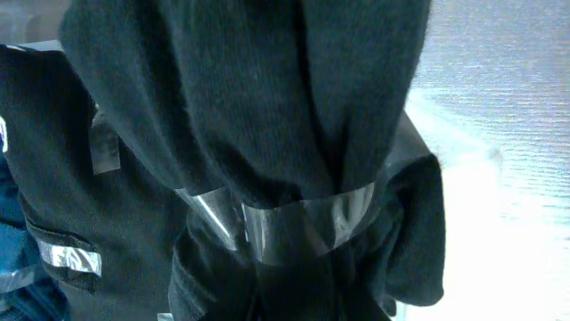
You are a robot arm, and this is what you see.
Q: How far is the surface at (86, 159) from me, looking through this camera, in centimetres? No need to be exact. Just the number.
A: 12
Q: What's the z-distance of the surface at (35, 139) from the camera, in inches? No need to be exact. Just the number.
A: 5
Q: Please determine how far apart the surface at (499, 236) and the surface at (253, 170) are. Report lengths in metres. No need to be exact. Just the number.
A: 0.17
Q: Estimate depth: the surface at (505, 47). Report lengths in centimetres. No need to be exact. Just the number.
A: 14
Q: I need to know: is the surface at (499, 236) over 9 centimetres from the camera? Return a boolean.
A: true
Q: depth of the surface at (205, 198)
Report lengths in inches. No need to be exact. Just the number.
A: 3
